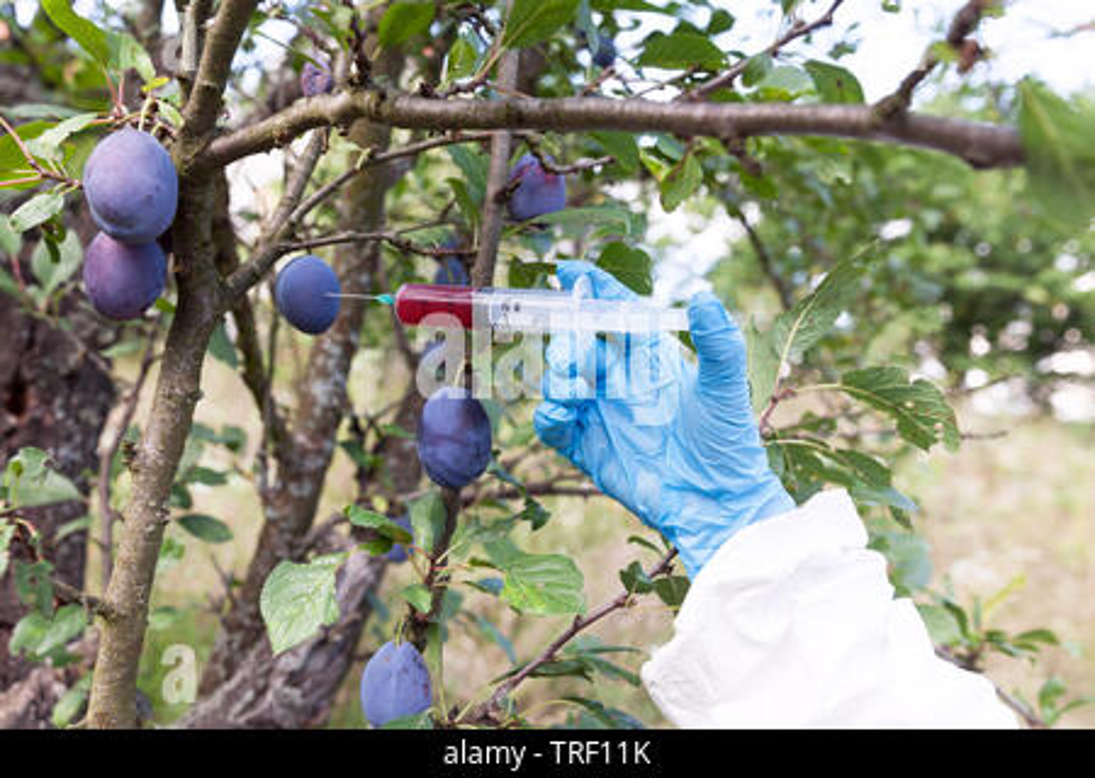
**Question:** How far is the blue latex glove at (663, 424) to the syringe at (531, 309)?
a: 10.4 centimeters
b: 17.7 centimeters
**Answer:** a

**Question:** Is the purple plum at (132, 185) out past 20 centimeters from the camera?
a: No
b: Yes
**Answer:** b

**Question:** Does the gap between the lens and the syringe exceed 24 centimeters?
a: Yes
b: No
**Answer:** a

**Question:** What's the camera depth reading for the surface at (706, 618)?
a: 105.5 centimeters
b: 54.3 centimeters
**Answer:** b

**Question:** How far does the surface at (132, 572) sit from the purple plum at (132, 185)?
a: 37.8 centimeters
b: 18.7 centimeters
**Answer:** b

